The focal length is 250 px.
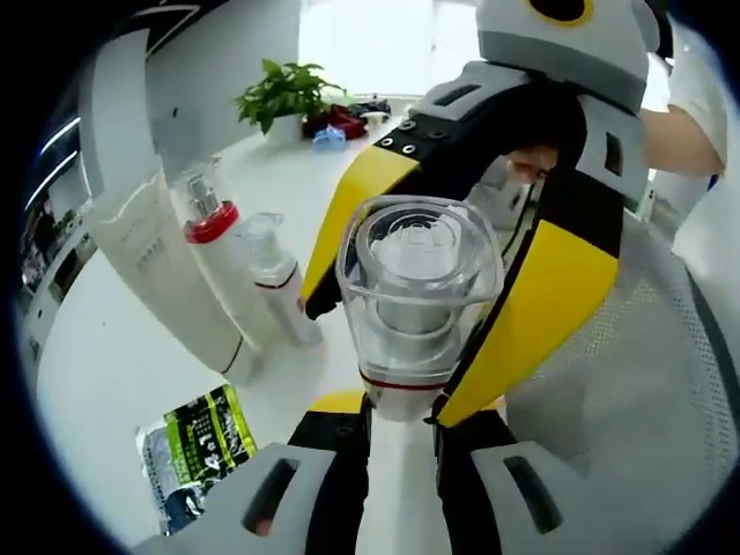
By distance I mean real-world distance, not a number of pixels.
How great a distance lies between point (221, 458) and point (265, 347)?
0.382 feet

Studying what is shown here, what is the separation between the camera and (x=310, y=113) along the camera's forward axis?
0.71 m

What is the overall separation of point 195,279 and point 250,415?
0.12 m

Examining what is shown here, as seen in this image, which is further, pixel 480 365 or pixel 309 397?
pixel 309 397

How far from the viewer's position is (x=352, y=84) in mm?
1563

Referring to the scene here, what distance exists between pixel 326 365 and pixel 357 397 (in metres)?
0.11

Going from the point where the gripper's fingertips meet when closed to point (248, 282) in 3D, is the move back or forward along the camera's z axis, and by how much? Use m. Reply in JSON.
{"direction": "forward", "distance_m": 0.041}

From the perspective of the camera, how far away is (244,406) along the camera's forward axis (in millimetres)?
161

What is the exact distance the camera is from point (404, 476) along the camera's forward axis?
0.14 meters

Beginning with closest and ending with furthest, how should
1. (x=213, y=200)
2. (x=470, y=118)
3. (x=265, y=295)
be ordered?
(x=470, y=118) → (x=213, y=200) → (x=265, y=295)

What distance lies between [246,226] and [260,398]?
0.14m

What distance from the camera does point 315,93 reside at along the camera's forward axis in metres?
0.66

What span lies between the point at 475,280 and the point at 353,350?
0.593ft

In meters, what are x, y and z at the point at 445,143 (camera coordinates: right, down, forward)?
(0.014, -0.039, 0.058)

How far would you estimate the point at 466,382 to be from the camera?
0.04m

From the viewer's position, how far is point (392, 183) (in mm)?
58

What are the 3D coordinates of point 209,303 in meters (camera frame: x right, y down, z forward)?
(-0.127, 0.013, 0.134)

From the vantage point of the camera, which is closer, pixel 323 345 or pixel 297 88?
pixel 323 345

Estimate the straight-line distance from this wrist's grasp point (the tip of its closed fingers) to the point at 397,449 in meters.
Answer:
0.07

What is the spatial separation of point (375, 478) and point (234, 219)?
207 mm

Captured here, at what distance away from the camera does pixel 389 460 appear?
144 millimetres

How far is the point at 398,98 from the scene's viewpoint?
1.62m

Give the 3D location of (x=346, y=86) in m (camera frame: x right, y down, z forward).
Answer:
(-0.409, -1.715, 1.566)

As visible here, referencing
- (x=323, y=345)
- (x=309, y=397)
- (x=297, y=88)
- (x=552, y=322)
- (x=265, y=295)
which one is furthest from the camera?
(x=297, y=88)

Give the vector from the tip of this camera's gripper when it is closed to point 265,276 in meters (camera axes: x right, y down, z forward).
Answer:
(-0.080, -0.056, 0.018)

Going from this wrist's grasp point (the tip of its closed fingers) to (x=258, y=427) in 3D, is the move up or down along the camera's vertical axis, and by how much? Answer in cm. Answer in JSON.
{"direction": "down", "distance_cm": 6.4}

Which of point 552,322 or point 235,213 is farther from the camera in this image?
point 235,213
